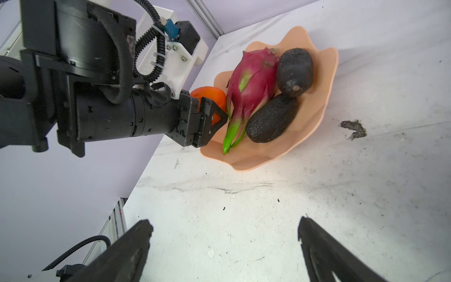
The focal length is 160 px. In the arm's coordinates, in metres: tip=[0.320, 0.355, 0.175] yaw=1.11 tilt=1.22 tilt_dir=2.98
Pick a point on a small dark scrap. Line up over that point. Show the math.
Small dark scrap: at (355, 127)
Where the gripper would land: (303, 248)
Error right in the picture ≈ 0.103 m
Error up in the picture ≈ 0.123 m
Picture right, in the arm's axes = (cos(yaw), sin(yaw)) = (cos(1.11), sin(1.11)) = (0.445, 0.896)
Picture up, in the arm's axes = (-sin(yaw), cos(yaw)) = (-0.896, 0.445)
Move = error right × picture right + error up × picture up = 0.103 × (0.445, 0.896) + 0.123 × (-0.896, 0.445) = (-0.064, 0.147) m
Target = tip + move = (0.320, 0.355) + (-0.064, 0.147) = (0.256, 0.502) m
Length of the move = √((-0.064)² + 0.147²) = 0.160 m
Lined up already (within 0.02 m)? 0.160 ≥ 0.02, so no
